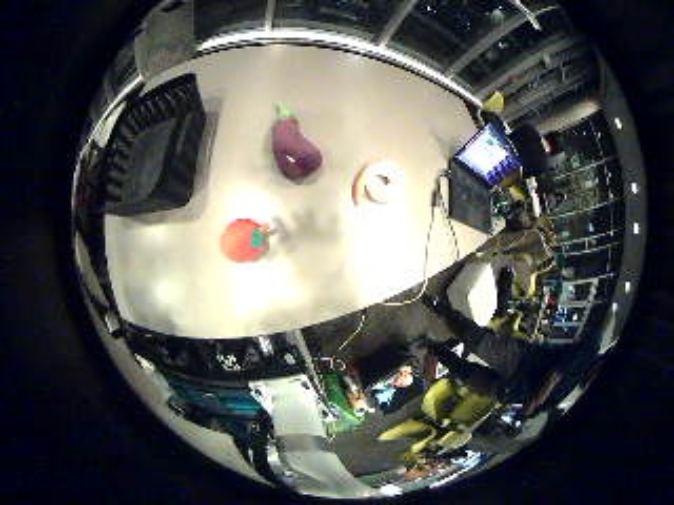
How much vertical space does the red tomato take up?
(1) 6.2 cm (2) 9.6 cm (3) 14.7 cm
(1)

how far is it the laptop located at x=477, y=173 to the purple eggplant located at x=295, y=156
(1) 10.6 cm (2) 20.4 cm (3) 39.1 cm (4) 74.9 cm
(4)

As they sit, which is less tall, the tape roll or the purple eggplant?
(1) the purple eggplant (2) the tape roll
(2)

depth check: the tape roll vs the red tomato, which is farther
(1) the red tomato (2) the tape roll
(2)

